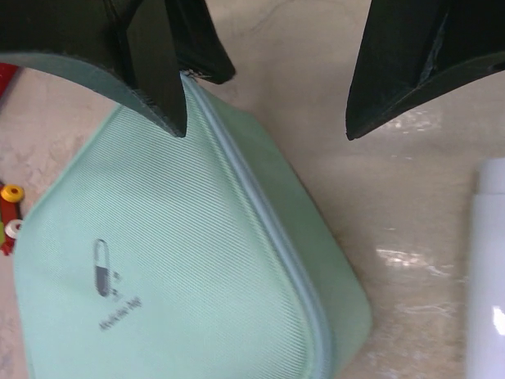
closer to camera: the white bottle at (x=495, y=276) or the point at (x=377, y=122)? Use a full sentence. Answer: From the camera's viewpoint, the closer of the white bottle at (x=495, y=276) and the point at (x=377, y=122) is the point at (x=377, y=122).
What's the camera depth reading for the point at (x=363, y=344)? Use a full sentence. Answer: From the lens, the point at (x=363, y=344) is about 8.0 inches away.
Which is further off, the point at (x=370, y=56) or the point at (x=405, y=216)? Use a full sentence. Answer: Of the point at (x=370, y=56) and the point at (x=405, y=216), the one with the larger depth is the point at (x=405, y=216).
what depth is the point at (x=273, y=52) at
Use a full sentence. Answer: From where the picture was taken, the point at (x=273, y=52) is about 11.2 inches away.
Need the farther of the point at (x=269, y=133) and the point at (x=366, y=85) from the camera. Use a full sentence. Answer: For the point at (x=269, y=133) versus the point at (x=366, y=85), the deeper object is the point at (x=269, y=133).
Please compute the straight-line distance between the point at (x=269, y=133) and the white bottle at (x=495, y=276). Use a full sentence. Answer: In the real scene, the point at (x=269, y=133) and the white bottle at (x=495, y=276) are separated by 7.2 inches, point to point.
